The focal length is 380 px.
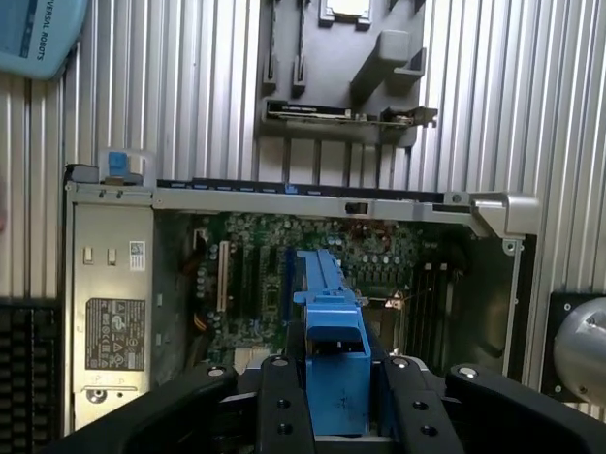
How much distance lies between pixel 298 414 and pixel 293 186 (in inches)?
16.09

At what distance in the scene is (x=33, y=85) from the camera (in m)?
0.463

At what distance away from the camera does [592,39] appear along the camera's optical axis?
512 millimetres

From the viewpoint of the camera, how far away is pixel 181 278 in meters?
0.425

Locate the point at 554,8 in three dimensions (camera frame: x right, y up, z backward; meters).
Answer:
(0.333, 0.291, -0.506)

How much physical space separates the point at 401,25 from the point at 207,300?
0.424m

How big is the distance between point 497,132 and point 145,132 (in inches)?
18.00

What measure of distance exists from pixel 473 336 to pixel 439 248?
11.9 centimetres

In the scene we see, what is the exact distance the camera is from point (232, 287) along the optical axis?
0.477 m

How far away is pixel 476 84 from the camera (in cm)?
50.1

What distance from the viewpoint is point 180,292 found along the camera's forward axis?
42.3cm

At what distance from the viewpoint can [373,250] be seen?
0.492 m

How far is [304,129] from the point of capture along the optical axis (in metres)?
0.487

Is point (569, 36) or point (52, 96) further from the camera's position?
point (569, 36)

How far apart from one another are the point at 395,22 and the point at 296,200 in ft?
0.996

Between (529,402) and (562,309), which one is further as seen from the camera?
(562,309)

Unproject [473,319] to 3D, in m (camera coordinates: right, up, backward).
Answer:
(0.194, -0.106, -0.431)

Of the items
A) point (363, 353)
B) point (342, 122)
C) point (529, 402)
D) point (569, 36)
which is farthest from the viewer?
point (569, 36)

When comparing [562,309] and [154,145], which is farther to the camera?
[562,309]

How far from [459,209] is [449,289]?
7.06 inches

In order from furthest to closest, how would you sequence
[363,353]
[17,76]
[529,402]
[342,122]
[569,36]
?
[569,36] → [17,76] → [342,122] → [363,353] → [529,402]

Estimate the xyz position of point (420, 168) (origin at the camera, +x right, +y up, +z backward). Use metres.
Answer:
(0.155, 0.077, -0.504)

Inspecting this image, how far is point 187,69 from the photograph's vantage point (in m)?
0.468
